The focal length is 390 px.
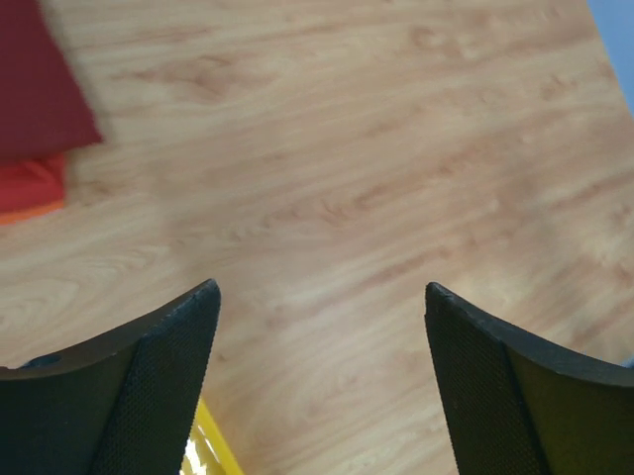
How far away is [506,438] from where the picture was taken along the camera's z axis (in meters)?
0.083

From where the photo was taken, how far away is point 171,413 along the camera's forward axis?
0.104 meters

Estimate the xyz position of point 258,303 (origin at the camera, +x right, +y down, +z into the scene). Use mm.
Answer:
(-71, 68, 417)

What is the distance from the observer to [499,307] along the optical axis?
517 millimetres

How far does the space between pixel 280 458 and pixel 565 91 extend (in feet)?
2.210

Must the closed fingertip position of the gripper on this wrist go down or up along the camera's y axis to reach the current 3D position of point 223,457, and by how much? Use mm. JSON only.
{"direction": "down", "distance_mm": 180}

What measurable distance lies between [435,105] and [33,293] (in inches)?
20.20

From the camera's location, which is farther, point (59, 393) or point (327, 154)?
point (327, 154)

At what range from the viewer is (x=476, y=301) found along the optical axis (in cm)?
50.7

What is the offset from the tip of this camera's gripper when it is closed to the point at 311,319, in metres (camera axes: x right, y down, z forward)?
(-0.012, 0.068, 0.285)

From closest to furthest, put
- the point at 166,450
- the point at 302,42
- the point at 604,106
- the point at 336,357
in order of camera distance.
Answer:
the point at 166,450, the point at 336,357, the point at 302,42, the point at 604,106

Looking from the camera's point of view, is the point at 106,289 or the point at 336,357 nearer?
the point at 106,289

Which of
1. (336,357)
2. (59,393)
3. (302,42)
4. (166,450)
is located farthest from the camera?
(302,42)

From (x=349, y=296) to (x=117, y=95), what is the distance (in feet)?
1.087

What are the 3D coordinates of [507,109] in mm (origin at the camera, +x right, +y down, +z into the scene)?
(273, -195, 569)

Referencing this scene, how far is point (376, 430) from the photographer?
44.0 cm

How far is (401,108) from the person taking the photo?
50.9cm

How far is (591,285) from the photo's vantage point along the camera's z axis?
0.576m

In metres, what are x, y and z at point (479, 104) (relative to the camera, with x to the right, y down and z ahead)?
(0.225, -0.196, 0.553)

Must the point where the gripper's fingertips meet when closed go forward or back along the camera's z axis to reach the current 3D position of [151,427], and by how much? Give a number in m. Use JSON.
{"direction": "back", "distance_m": 0.057}

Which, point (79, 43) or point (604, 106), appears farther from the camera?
point (604, 106)

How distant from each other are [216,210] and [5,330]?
217 mm

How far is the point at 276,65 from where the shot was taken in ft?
1.513

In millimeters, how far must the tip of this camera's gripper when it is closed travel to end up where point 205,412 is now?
263

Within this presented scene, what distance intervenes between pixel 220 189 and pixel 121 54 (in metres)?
0.176

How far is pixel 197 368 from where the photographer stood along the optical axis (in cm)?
12.5

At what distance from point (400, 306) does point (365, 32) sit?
1.181 ft
